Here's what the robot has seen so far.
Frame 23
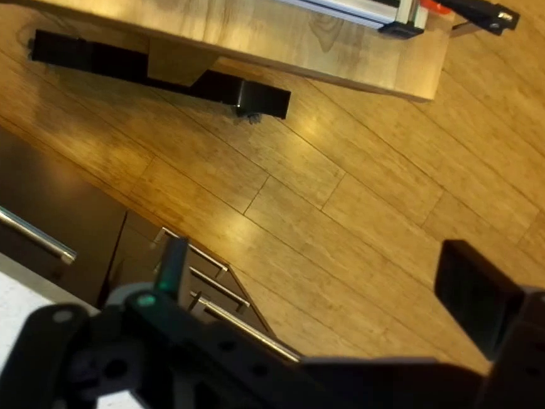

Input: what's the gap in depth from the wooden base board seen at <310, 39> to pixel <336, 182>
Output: 813 mm
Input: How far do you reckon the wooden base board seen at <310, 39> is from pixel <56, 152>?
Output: 868 mm
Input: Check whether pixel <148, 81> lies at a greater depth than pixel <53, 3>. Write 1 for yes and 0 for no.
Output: 1
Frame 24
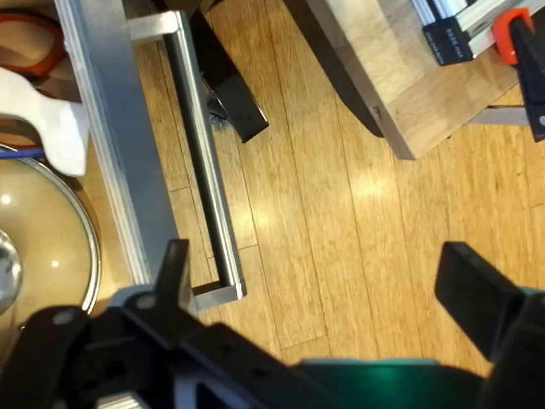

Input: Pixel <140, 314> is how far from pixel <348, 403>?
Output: 53 mm
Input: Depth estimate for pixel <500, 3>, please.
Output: 380 mm
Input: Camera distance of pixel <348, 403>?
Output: 77 mm
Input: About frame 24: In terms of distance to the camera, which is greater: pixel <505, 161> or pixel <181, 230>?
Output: Pixel <505, 161>
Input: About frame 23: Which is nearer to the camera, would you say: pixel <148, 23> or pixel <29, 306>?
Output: Pixel <29, 306>
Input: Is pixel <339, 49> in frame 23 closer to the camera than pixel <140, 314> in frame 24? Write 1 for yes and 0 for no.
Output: 0
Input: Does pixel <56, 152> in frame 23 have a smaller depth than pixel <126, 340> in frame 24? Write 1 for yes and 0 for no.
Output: 0
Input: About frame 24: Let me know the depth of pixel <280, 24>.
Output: 1121 mm
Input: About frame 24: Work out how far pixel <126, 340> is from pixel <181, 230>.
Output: 1010 mm
